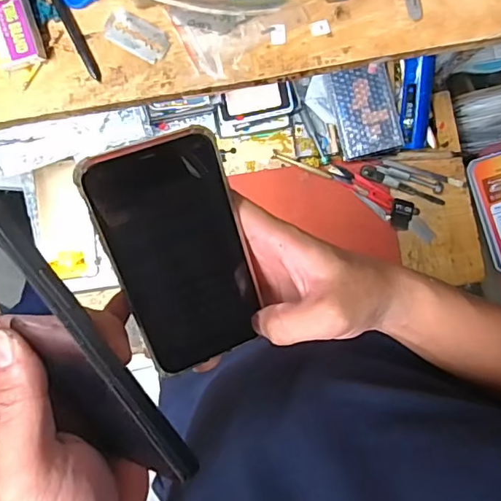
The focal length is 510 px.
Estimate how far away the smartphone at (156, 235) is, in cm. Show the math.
Edges: (136, 142), (209, 360)
Physical size across the line of sight ≈ 14.0 cm
Size in pixels = √((209 − 136)² + (360 − 142)²) = 230 px
Depth = focal length × physical size ÷ size in pixels = 510 × 14.0 ÷ 230 = 31.0 cm
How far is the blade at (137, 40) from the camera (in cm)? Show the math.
Edges: (107, 20), (167, 53)
Physical size across the line of sight ≈ 4.4 cm
Size in pixels = √((167 − 107)² + (53 − 20)²) = 68 px
Depth = focal length × physical size ÷ size in pixels = 510 × 4.4 ÷ 68 = 33.0 cm
